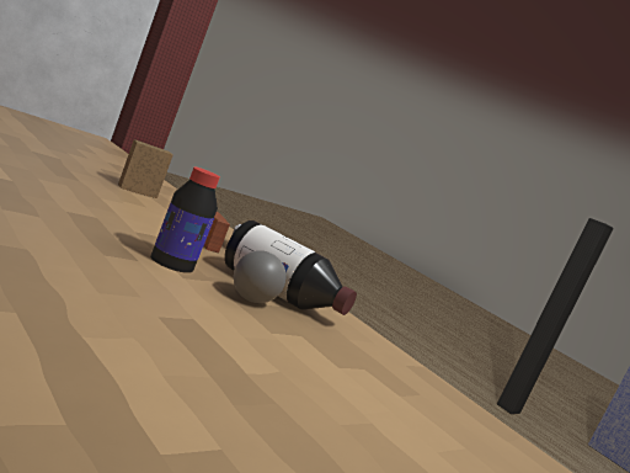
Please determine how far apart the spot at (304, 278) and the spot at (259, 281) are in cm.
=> Roughly 6.4 centimetres.
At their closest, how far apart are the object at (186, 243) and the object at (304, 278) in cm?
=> Roughly 3.9 centimetres.
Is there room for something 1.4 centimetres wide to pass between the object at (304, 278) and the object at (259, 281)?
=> No.
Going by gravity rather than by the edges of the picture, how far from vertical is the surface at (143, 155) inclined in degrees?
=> Roughly 0 degrees.
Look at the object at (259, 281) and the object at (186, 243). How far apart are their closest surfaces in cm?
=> Roughly 4.5 centimetres.
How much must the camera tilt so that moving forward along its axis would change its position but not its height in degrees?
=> Roughly 9 degrees.
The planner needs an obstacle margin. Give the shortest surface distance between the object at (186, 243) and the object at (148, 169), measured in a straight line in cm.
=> Roughly 29.4 centimetres.
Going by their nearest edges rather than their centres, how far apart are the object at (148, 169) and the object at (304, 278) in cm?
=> Roughly 27.6 centimetres.
